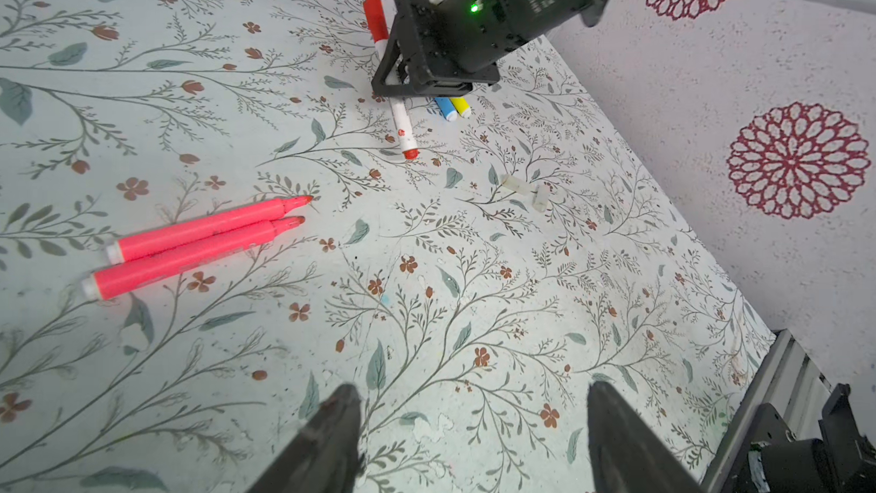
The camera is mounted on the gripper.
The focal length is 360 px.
Prompt: If an ultrasonic sensor beside the lens pinged both, which echo would return last: the blue pen seen at (449, 114) or the pinkish-red pen seen at (118, 280)?
(A) the blue pen (B) the pinkish-red pen
Response: (A) the blue pen

Prompt: A rope from the camera is just long enough to reach the blue pen seen at (449, 114). Would it reach the pinkish-red pen seen at (118, 280) too?
(A) no (B) yes
Response: (B) yes

Prompt: Would shifting the pinkish-red pen seen at (118, 280) to the left, in the camera's view, reduce its clearance from the blue pen seen at (449, 114)?
(A) no (B) yes
Response: (A) no

Prompt: If a crop box centered on the blue pen seen at (449, 114) were slid until it was centered on the pinkish-red pen seen at (118, 280), would it slide left or right?
(A) right (B) left
Response: (B) left

Prompt: If y counts upward from the bottom of the image, does max(y of the pinkish-red pen seen at (118, 280), y of the blue pen seen at (449, 114)) equal the y of the pinkish-red pen seen at (118, 280)?
(A) no (B) yes
Response: (A) no

